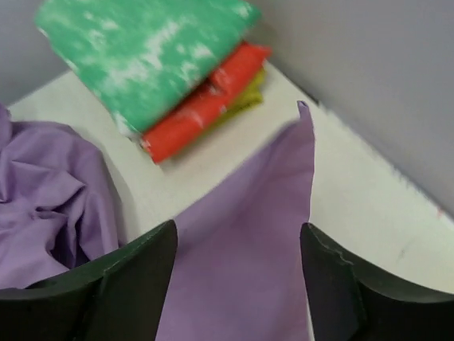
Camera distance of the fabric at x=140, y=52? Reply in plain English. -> Maybe 46.2 centimeters.
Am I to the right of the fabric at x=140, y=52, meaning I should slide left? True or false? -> true
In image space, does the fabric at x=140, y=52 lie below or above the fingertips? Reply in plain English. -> In the camera image, the fabric at x=140, y=52 is above the fingertips.
